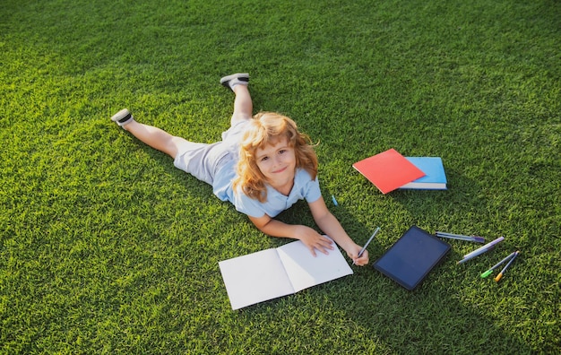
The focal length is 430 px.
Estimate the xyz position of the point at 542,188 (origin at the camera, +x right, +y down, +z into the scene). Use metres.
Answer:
(1.68, 0.07, 2.72)

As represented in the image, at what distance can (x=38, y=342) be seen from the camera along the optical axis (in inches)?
83.7

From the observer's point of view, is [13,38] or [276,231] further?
[13,38]

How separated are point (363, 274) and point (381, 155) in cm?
94

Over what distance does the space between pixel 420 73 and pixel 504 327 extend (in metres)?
2.24

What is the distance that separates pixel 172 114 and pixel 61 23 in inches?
79.2

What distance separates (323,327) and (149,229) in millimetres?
1190

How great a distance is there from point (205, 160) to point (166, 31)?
2007 millimetres

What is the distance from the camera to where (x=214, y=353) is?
2.08 m

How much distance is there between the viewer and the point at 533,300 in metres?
2.20

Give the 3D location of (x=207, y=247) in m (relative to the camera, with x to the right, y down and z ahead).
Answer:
(-0.43, 0.41, 2.50)

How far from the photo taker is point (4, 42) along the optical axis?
4125 millimetres

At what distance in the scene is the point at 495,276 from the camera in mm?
2299

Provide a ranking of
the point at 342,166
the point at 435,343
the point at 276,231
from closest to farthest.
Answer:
1. the point at 435,343
2. the point at 276,231
3. the point at 342,166

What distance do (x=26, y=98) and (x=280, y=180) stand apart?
249 cm

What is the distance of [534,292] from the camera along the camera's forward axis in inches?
87.7

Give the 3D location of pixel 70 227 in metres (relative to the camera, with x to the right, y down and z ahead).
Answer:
(-1.29, 0.31, 2.62)

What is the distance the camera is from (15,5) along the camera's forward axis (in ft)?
15.2

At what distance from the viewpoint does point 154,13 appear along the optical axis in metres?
4.45

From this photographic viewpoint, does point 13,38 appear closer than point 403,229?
No

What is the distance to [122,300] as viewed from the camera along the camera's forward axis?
7.45 ft

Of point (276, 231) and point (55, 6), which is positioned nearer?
point (276, 231)

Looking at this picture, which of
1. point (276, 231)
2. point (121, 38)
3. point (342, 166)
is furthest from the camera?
point (121, 38)
